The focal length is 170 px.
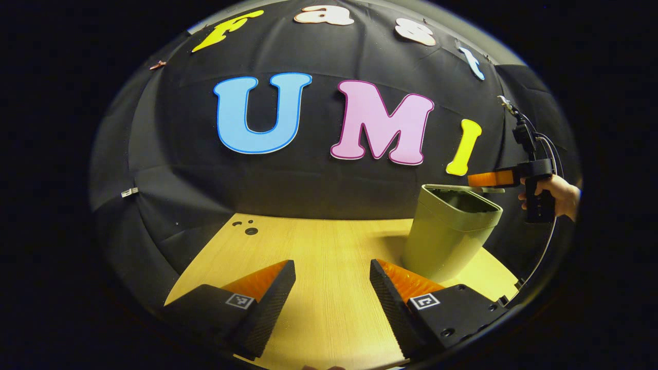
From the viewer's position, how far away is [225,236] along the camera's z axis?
52.7 centimetres

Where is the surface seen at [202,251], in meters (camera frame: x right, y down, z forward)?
(-0.456, 0.250, 0.415)

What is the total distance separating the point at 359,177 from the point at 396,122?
260 millimetres

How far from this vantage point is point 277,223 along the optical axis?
0.661 meters

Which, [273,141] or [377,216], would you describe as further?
[377,216]

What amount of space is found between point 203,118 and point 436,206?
2.500ft

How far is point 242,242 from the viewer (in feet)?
1.691

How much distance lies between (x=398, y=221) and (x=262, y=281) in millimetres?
733

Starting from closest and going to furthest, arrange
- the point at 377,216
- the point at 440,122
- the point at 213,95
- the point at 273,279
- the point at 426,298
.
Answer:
the point at 426,298 < the point at 273,279 < the point at 213,95 < the point at 440,122 < the point at 377,216

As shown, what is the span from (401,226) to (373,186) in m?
0.273

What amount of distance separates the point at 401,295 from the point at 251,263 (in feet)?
1.601

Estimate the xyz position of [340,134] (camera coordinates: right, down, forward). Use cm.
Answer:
(3.3, -19.7, 49.3)

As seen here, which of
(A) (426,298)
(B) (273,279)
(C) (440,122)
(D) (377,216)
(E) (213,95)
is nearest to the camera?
(A) (426,298)

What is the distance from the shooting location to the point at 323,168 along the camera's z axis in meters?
0.550

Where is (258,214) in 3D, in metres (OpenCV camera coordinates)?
(-0.329, 0.131, 0.694)

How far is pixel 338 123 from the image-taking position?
47.5 centimetres

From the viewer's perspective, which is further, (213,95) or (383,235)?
(383,235)

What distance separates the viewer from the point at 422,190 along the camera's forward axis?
38.8 cm

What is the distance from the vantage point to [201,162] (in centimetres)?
47.3

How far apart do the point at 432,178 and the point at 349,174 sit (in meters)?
0.351

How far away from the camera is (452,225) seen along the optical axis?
265 millimetres

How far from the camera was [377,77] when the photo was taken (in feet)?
1.330
